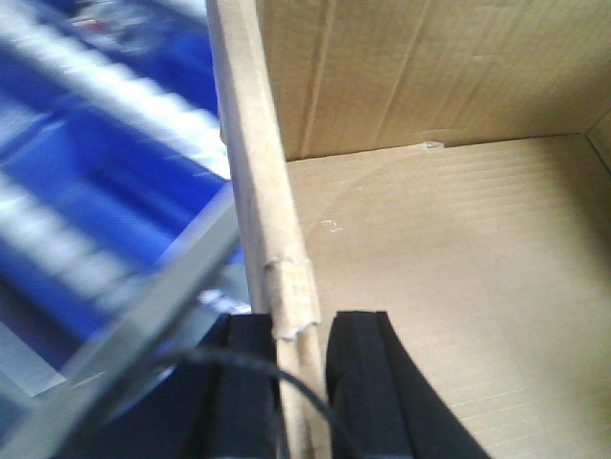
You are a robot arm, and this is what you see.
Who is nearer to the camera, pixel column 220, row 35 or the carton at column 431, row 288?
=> Pixel column 220, row 35.
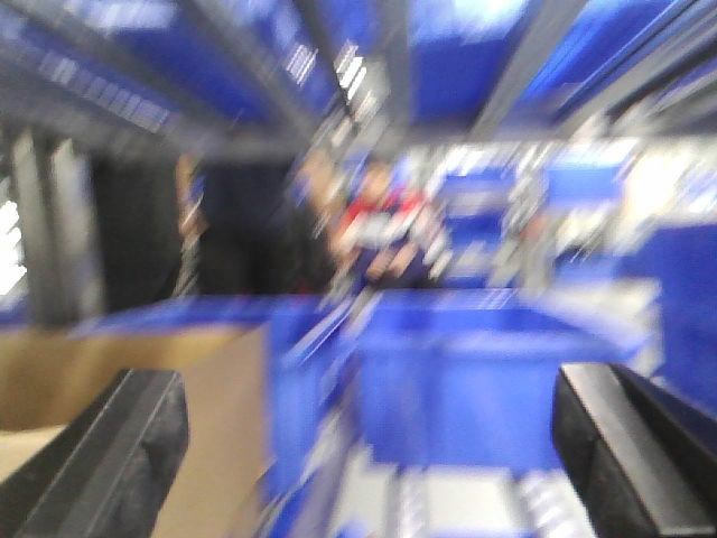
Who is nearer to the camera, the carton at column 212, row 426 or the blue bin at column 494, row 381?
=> The carton.
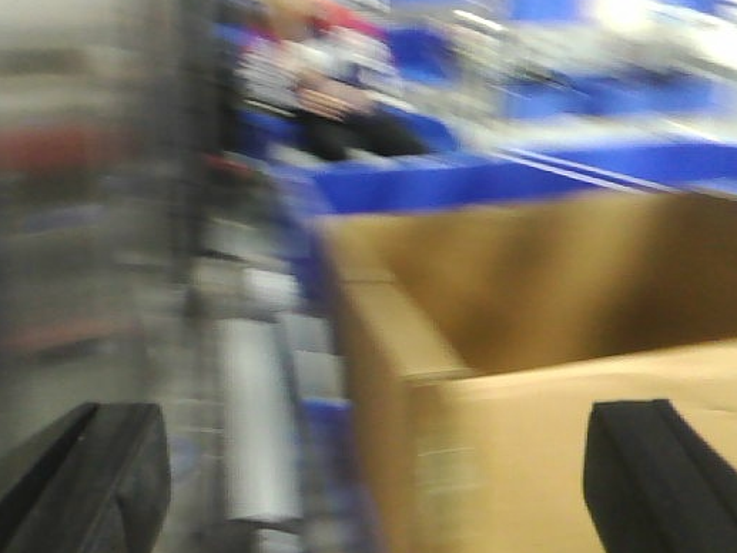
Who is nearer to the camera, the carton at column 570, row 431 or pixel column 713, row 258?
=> The carton at column 570, row 431.
